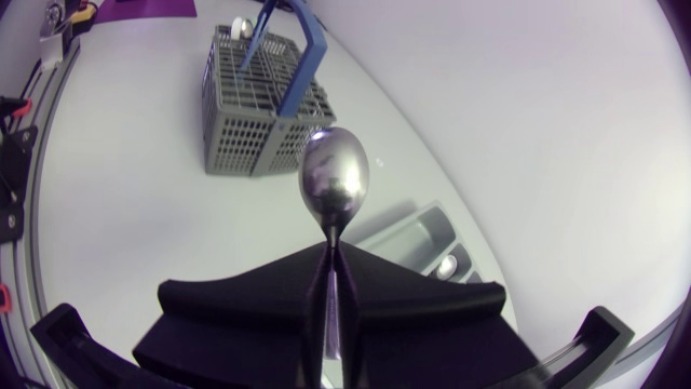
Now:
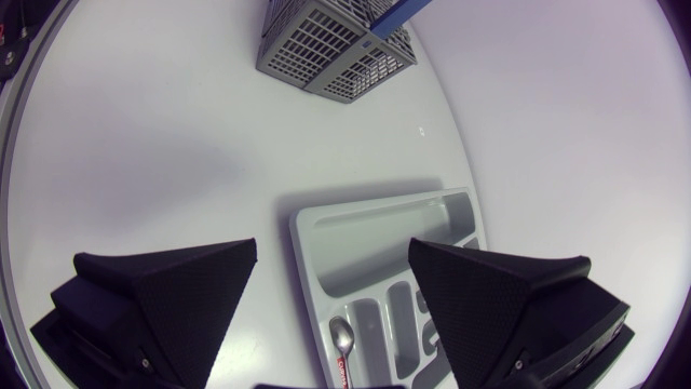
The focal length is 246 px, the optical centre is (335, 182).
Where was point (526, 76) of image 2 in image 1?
[468, 63]
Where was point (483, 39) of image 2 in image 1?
[417, 43]
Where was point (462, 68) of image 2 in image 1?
[407, 80]
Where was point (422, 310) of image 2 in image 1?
hidden
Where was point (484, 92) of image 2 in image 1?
[434, 95]
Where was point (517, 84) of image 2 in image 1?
[463, 75]
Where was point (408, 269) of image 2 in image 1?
hidden
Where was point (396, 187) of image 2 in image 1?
[363, 228]
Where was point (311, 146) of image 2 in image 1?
[271, 224]
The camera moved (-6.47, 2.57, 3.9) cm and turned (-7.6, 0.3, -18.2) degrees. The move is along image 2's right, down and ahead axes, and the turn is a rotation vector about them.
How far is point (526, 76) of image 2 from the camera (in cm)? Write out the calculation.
In image 1: (468, 63)
Lens distortion: too large to triangulate
Depth by eye ≈ 48.7 cm
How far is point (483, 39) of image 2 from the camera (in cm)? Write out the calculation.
In image 1: (417, 43)
Lens distortion: too large to triangulate
Depth by eye ≈ 56.8 cm
